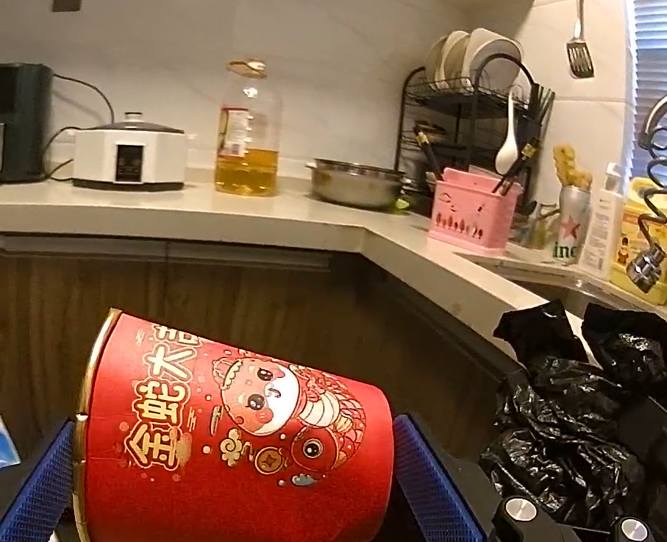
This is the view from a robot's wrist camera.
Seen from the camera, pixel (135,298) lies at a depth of 72 centimeters.
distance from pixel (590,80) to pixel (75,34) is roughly 137 centimeters
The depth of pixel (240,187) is 105 centimeters.
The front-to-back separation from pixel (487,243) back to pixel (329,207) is 29 centimeters.
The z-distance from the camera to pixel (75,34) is 99 centimeters.
